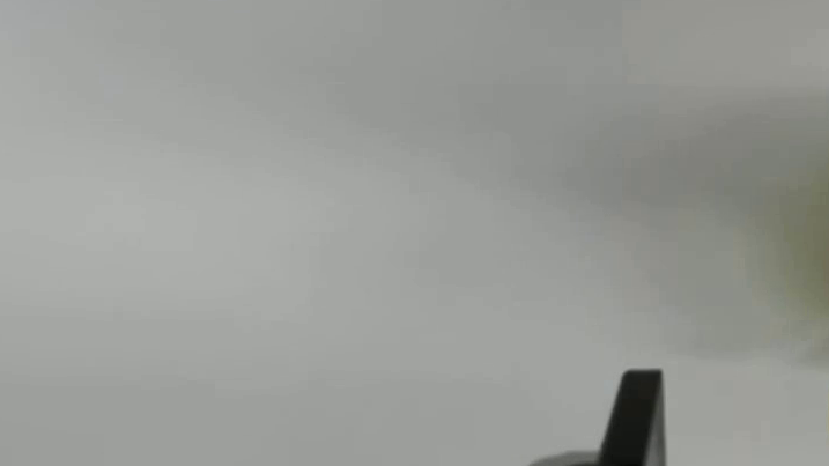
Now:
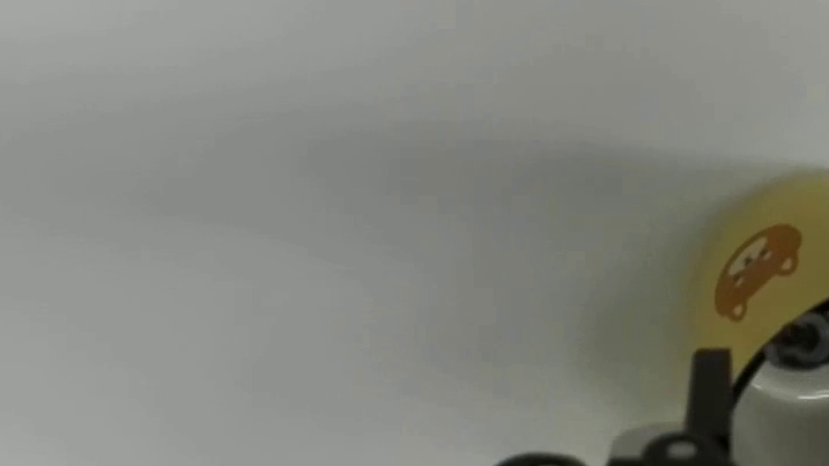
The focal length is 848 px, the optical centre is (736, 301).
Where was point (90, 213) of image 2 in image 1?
[356, 194]
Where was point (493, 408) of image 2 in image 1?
[687, 318]
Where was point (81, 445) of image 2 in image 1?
[383, 362]
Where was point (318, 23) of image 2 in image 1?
[497, 19]
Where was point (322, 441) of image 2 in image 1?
[554, 350]
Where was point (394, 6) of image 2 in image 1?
out of view
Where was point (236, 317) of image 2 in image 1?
[474, 262]
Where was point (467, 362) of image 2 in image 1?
[660, 283]
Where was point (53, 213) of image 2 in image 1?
[331, 197]
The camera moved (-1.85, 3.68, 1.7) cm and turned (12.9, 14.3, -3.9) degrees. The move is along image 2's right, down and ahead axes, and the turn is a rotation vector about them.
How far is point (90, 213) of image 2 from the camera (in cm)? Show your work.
Match in image 1: (356, 194)
Lens distortion: small
Corrected for the turn = (356, 194) rotated by (-12.9, -14.3, 3.9) degrees = (70, 347)
Parallax in y = 347 - 213 = 134 px
Pixels from centre = 347 - 301 = 46 px
Depth = (focal length * move down - pixels from centre * move ahead) / parallax = (848 * 3.68 - 46 * 1.7) / 134 = (3120.64 - 78.2) / 134 = 3042.44 / 134 = 22.7 cm
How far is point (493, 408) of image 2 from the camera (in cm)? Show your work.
Match in image 1: (687, 318)
Lens distortion: small
Corrected for the turn = (687, 318) rotated by (-12.9, -14.3, 3.9) degrees = (453, 508)
Parallax in y = 508 - 408 = 100 px
Pixels from centre = 508 - 301 = 207 px
Depth = (focal length * move down - pixels from centre * move ahead) / parallax = (848 * 3.68 - 207 * 1.7) / 100 = (3120.64 - 351.9) / 100 = 2768.74 / 100 = 27.7 cm
